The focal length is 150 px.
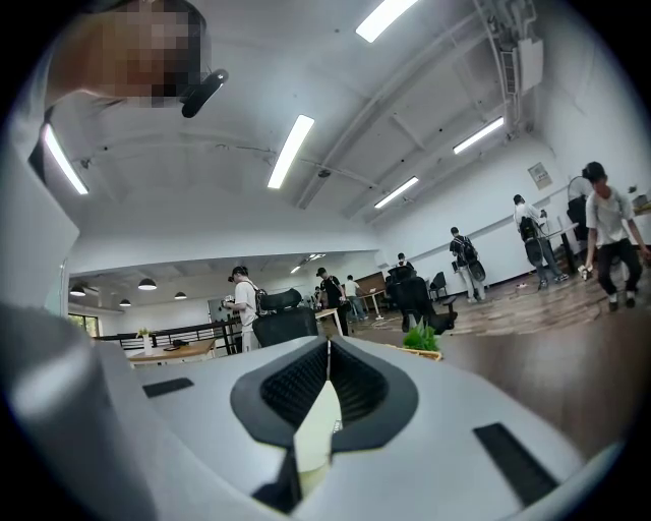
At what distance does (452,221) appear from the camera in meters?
3.272

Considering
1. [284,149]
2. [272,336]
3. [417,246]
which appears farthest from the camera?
[417,246]

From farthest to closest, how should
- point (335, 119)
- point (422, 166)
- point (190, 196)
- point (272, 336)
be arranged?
point (422, 166)
point (190, 196)
point (335, 119)
point (272, 336)

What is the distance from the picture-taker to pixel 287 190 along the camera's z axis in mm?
3390

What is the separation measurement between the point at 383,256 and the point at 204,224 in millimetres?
4924

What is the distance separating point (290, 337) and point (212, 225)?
9.109ft

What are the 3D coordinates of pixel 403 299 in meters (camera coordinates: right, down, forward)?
(0.793, 0.432, 1.502)

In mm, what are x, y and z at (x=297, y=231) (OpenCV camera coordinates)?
(-731, -651, 3587)

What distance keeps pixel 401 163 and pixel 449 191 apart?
1524 millimetres

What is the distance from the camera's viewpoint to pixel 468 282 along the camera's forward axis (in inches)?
102.31

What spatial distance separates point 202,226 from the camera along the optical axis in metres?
2.457

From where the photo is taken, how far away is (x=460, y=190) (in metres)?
2.955

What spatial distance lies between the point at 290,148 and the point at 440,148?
9.691 feet

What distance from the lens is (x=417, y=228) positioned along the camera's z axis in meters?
4.040

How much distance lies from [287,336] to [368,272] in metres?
5.344

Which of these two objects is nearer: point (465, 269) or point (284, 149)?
point (284, 149)

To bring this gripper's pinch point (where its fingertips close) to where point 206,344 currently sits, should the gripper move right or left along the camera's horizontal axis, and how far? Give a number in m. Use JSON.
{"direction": "left", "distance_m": 1.540}

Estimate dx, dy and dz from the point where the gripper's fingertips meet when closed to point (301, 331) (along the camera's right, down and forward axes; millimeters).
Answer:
(-206, 528, 1049)

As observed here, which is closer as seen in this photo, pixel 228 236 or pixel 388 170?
pixel 228 236

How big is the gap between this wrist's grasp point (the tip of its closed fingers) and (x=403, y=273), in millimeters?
1545

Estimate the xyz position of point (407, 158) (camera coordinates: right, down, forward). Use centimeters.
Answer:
(177.3, -225.5, 286.3)

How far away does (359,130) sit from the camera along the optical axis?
208.7cm

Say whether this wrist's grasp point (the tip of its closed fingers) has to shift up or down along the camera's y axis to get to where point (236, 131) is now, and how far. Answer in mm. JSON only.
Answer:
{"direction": "up", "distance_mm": 2034}

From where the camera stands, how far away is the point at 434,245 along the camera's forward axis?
12.226 feet

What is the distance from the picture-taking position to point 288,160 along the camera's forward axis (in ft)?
5.716

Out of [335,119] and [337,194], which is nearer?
[335,119]

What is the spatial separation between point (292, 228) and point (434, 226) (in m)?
3.748
